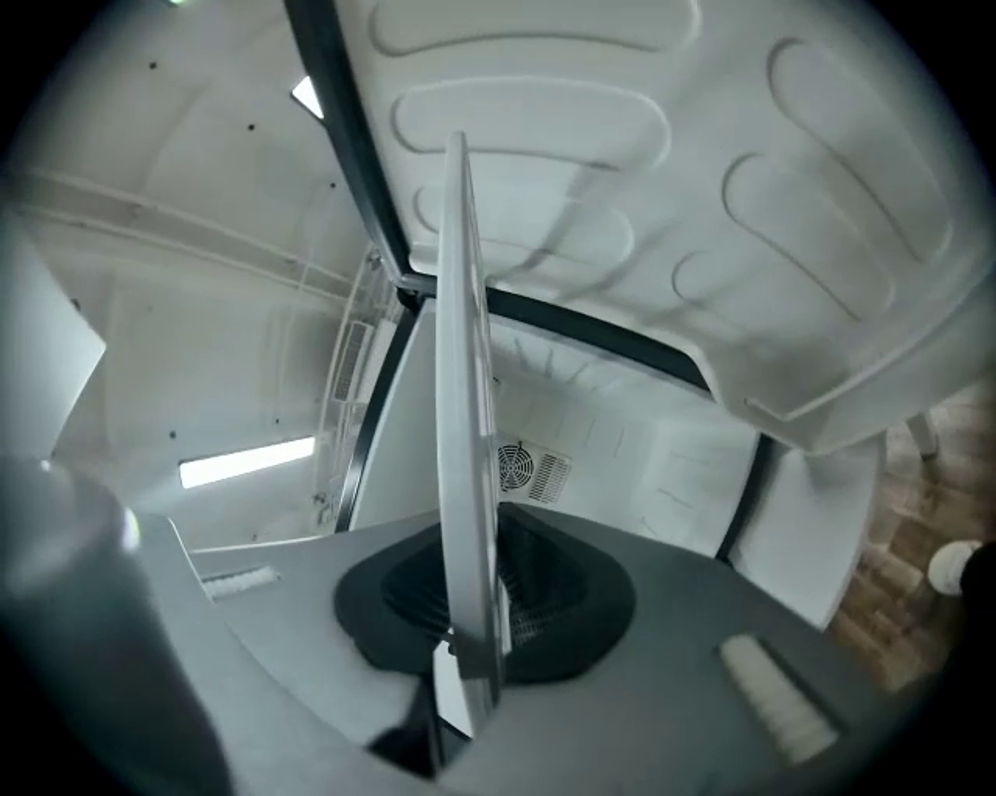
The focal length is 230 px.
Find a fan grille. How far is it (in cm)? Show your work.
Location: (514, 457)
Edge pixels: (514, 445), (517, 487)
Span in the image = √((517 - 514)² + (487 - 445)²) = 42 px
Actual span ≈ 7.8 cm
Depth = focal length · actual span / span in the image = 230 · 7.8 / 42 = 42.7 cm
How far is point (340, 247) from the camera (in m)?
2.103
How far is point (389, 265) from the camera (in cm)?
18.1
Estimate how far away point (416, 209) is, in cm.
13.6
